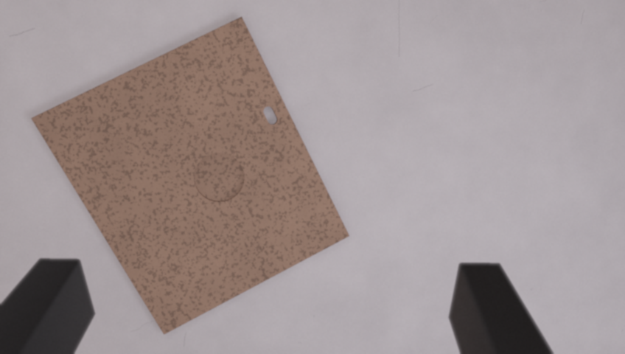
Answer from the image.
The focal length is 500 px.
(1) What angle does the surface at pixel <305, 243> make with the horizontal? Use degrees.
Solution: Approx. 0 degrees.
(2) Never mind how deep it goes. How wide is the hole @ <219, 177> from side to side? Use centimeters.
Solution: Approx. 4 centimetres.
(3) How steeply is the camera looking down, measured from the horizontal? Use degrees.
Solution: Approx. 77 degrees.
